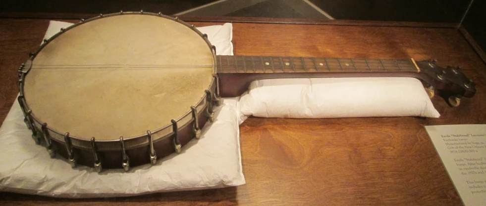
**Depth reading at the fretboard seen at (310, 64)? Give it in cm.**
Roughly 73.7 centimetres.

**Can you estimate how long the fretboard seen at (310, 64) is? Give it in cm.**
I'd guess 33.3 centimetres.

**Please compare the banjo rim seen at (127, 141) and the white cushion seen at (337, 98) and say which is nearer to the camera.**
the banjo rim

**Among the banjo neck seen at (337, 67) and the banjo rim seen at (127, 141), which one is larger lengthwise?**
The banjo neck is the bigger object.

